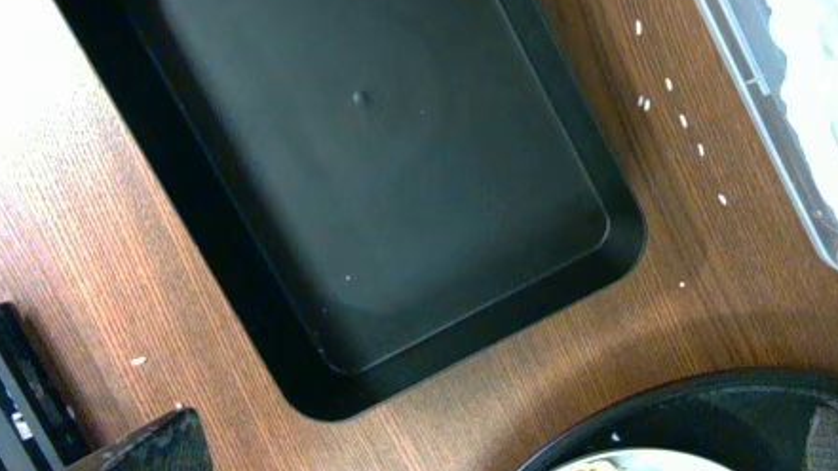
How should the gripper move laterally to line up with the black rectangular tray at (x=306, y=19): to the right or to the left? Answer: left
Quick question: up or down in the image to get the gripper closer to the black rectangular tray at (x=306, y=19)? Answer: up
